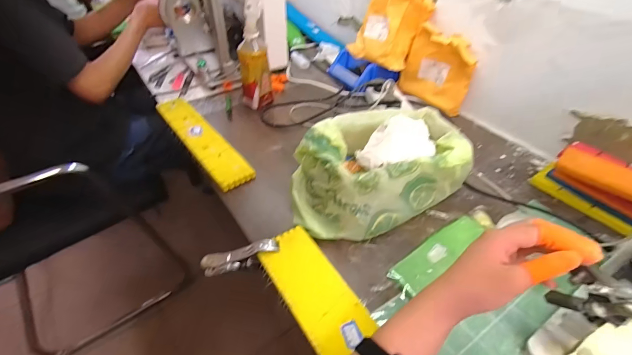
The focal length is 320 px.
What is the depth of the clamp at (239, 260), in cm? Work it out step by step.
Edges: (201, 268), (279, 246)
Real size: about 12.4 cm
Size in pixels = sqrt((279 - 201)^2 + (268 - 246)^2) = 81 px
Distance = focal length * real size / size in pixels = 320 * 12.4 / 81 = 49.0 cm
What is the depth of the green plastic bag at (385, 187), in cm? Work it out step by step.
Edges: (292, 174), (469, 173)
Real size: about 29.8 cm
Size in pixels = sqrt((469 - 292)^2 + (174 - 173)^2) = 177 px
Distance = focal length * real size / size in pixels = 320 * 29.8 / 177 = 53.9 cm
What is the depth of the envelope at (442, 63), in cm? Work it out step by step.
Edges: (457, 35), (427, 103)
Real size: about 17.8 cm
Size in pixels = sqrt((457 - 427)^2 + (103 - 35)^2) = 74 px
Distance = focal length * real size / size in pixels = 320 * 17.8 / 74 = 77.0 cm
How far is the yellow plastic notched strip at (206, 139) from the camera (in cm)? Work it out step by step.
Edges: (169, 100), (242, 185)
Real size: about 23.9 cm
Size in pixels = sqrt((242 - 169)^2 + (185 - 100)^2) = 112 px
Distance = focal length * real size / size in pixels = 320 * 23.9 / 112 = 68.3 cm
